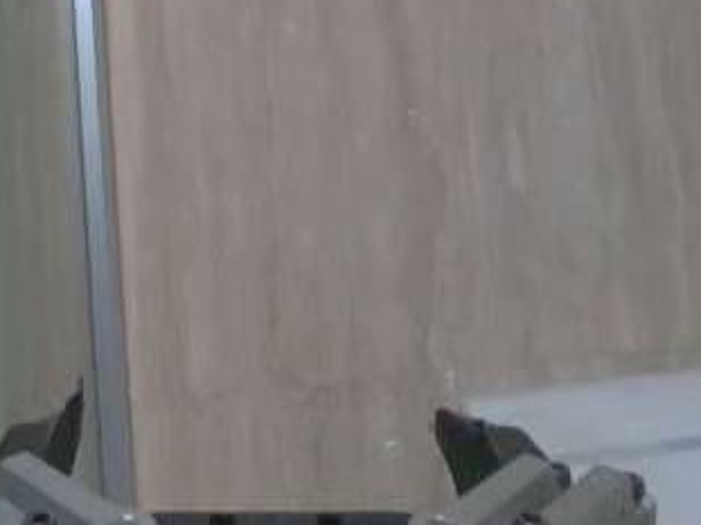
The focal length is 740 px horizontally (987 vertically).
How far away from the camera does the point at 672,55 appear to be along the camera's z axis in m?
0.88

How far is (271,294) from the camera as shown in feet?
2.75

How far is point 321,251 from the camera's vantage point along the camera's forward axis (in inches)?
33.25

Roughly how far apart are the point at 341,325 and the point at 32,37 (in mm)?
415

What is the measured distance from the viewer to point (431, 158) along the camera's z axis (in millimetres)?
861

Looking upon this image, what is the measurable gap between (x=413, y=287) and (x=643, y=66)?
323 millimetres

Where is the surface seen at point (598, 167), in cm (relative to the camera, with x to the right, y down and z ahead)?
(27.1, -8.2, 87.1)

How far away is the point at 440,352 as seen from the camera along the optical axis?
2.769 ft

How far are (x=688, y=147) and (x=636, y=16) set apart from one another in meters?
0.12

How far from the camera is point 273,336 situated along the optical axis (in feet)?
2.73

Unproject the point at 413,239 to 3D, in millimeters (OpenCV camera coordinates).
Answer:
(65, -20, 852)

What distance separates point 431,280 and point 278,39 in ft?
0.91

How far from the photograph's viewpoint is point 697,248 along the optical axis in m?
0.87

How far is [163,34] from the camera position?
2.811 ft

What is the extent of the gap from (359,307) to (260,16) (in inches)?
11.21

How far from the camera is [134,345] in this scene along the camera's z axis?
2.704ft

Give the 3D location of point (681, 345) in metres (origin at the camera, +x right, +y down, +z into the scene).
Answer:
(0.349, 0.065, 0.859)

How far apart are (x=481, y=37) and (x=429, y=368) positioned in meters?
0.29
